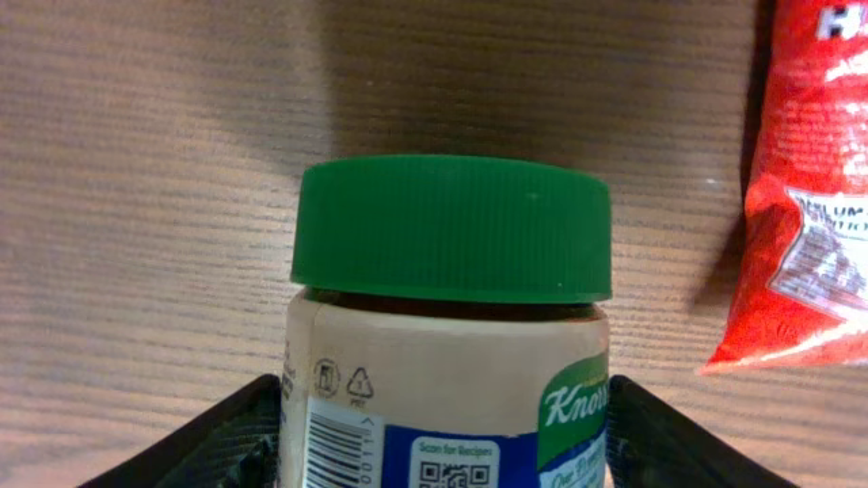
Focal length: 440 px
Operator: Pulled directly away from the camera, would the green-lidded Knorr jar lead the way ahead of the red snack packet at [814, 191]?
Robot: no
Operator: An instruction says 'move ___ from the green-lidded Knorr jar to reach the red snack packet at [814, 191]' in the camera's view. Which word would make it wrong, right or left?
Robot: left
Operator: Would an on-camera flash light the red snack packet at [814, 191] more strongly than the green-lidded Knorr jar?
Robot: no
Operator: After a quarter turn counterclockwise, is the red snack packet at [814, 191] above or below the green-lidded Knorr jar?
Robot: above
